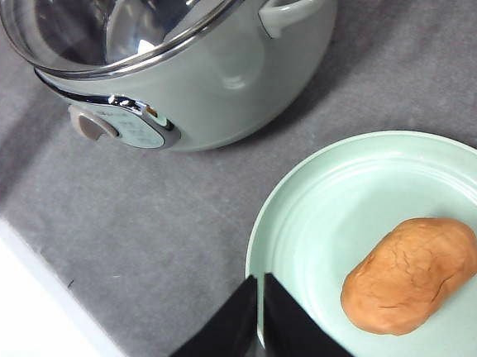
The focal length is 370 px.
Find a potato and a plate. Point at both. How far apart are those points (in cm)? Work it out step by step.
Potato: pixel (411, 275), depth ≈ 21.4 cm
Plate: pixel (318, 215), depth ≈ 29.6 cm
Gap in the image plane ≈ 5.0 cm
Depth gap = 29.6 - 21.4 = 8.2 cm
Straight-line distance = sqrt(gap in the image plane^2 + depth gap^2) = sqrt(5.0^2 + 8.2^2) = 9.6 cm
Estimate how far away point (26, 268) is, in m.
0.385
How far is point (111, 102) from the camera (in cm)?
25.1
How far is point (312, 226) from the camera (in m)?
0.296
